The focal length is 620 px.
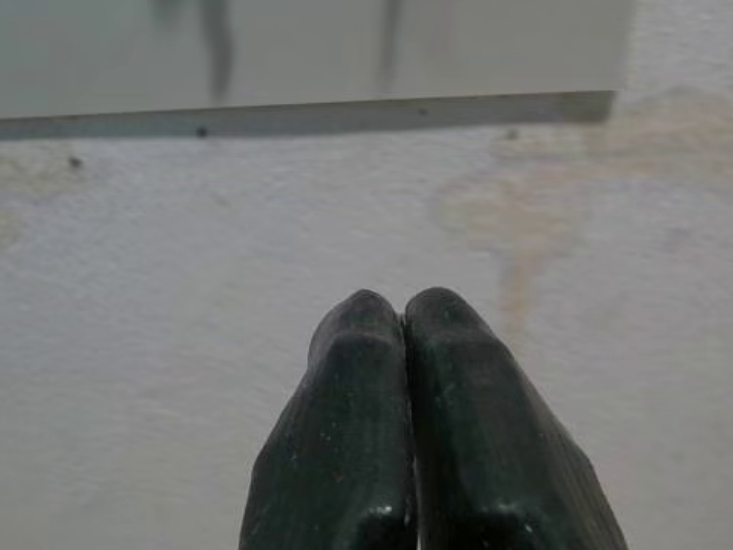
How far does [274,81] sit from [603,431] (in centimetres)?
19.9

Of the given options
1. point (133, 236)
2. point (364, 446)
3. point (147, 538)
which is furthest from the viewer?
point (147, 538)

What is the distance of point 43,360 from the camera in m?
0.268

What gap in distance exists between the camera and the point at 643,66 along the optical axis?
20.6 cm

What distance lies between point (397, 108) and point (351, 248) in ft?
0.183

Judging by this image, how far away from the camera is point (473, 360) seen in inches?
2.91

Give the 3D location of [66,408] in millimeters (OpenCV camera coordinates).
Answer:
(-137, 61, 279)

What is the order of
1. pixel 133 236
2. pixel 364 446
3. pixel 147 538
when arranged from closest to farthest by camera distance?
pixel 364 446 → pixel 133 236 → pixel 147 538

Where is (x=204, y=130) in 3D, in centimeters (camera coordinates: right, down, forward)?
(-5.8, -5.1, 22.0)

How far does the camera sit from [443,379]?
0.239 feet

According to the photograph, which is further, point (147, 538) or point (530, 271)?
point (147, 538)

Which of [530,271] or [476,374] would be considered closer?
[476,374]

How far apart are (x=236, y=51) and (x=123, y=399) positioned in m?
0.162

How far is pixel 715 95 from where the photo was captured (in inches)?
8.29

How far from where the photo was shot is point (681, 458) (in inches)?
10.96

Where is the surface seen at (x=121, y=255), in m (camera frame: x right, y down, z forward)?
(-0.097, -0.008, 0.244)

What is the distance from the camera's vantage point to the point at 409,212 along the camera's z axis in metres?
0.232

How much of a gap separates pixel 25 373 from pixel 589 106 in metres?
0.256

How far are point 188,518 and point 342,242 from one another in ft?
0.559

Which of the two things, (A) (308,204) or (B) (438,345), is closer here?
(B) (438,345)

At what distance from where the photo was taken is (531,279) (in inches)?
9.54

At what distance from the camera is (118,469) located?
0.294m

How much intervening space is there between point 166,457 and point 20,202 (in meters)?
0.132
